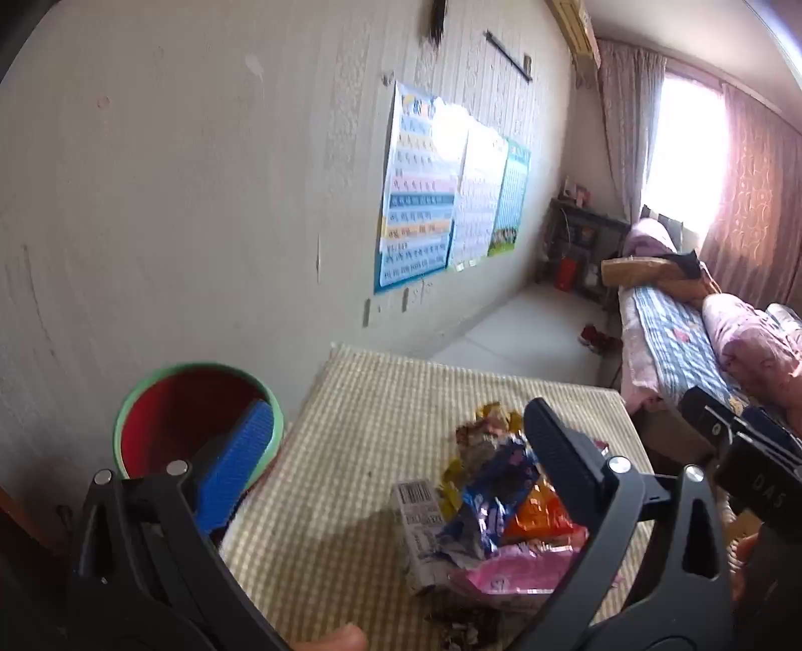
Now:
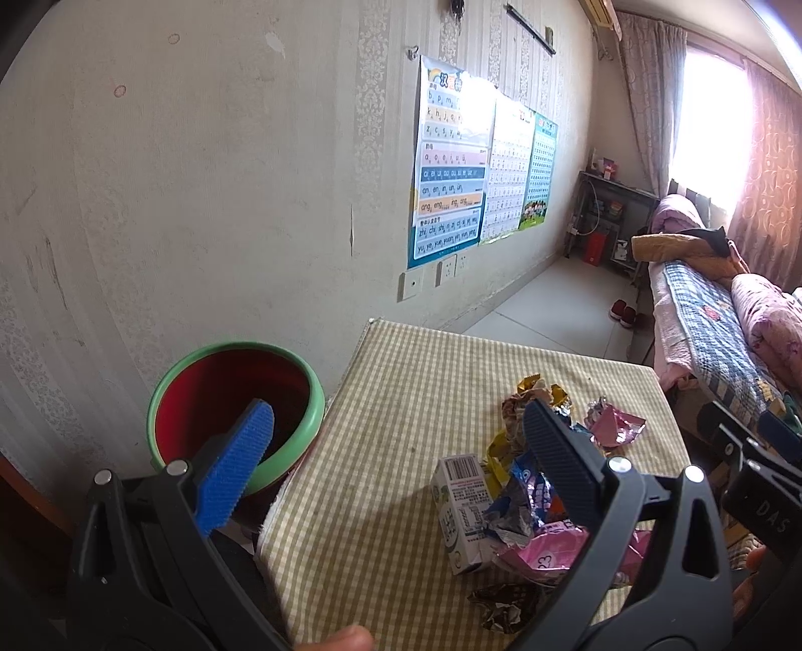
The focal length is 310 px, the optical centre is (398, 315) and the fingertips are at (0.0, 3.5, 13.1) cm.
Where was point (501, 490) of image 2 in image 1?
[455, 514]
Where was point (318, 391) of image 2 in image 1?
[278, 415]
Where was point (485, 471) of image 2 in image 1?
[440, 496]
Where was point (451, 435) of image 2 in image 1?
[408, 460]
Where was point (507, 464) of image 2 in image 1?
[461, 490]
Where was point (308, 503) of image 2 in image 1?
[266, 522]
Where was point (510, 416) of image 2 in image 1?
[463, 443]
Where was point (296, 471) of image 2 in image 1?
[255, 491]
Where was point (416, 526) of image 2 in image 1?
[372, 548]
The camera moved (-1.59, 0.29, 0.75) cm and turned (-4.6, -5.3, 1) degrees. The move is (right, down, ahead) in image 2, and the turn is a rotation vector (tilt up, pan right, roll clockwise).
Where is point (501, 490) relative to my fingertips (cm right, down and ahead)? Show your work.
In image 1: (455, 514)
Lens distortion: too large to triangulate
Depth by eye ~ 24.6 cm
Right of the camera ~ 9.7 cm
Down from the camera ~ 16.5 cm
From the fingertips = (right, down, depth) - fingertips = (9.7, 16.5, 24.6) - (0.0, 3.5, 13.1) = (9.7, 13.0, 11.5) cm
Between the fingers? no
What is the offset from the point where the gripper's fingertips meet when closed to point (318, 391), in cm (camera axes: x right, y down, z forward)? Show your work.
In image 1: (278, 415)
Lens distortion: small
Corrected for the turn = (278, 415) rotated by (4.6, 5.3, -1) degrees = (314, 387)
Shift in x = 314 - 318 = -4 px, too small to triangulate
Depth by eye ~ 33.9 cm
Right of the camera ~ -9.2 cm
Down from the camera ~ 8.8 cm
From the fingertips = (right, down, depth) - fingertips = (-9.2, 8.8, 33.9) - (0.0, 3.5, 13.1) = (-9.2, 5.3, 20.8) cm
Between the fingers? no
